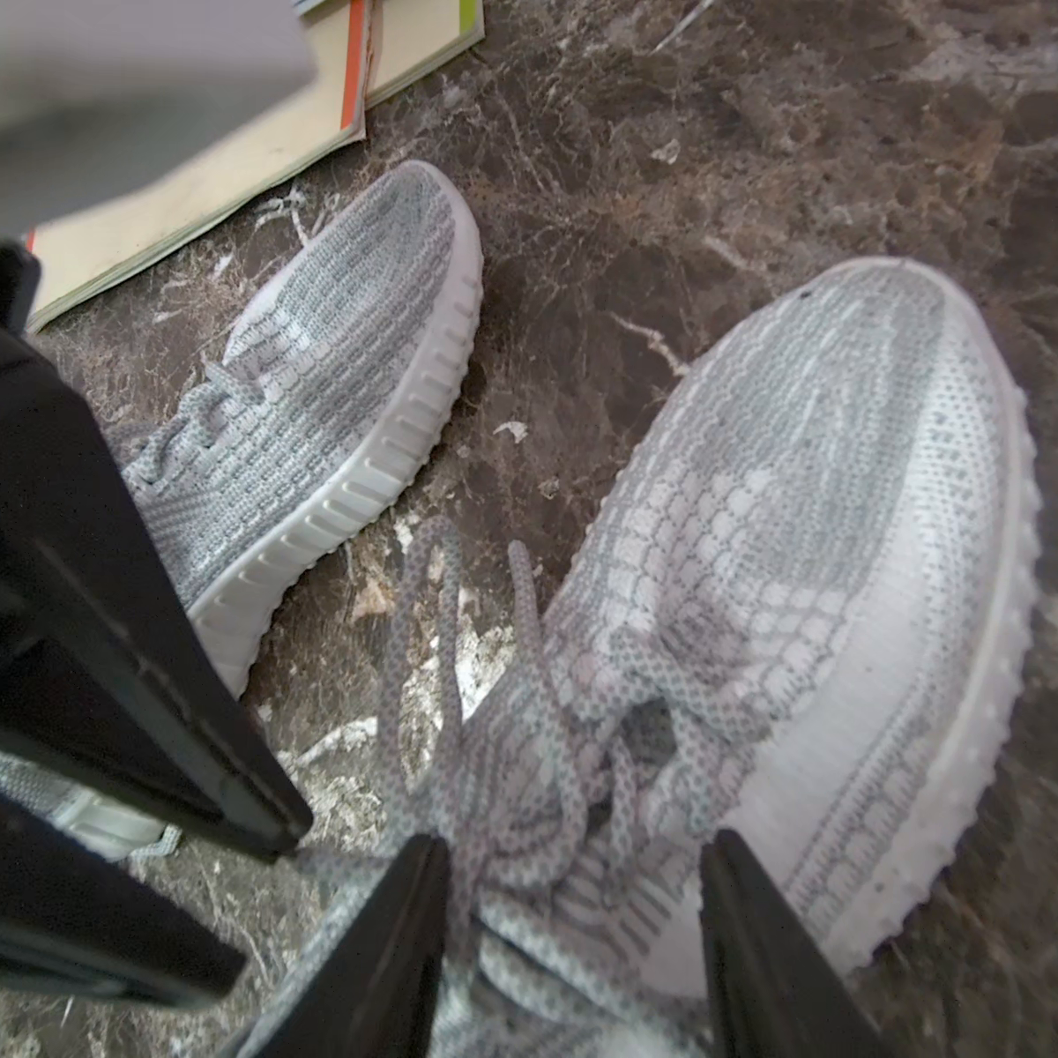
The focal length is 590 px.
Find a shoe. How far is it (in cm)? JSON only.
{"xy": [763, 674], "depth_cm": 11.3}
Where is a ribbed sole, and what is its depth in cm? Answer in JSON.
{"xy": [963, 769], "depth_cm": 10.5}
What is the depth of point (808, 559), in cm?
11.9
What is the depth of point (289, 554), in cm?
19.6
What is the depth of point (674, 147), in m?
0.200
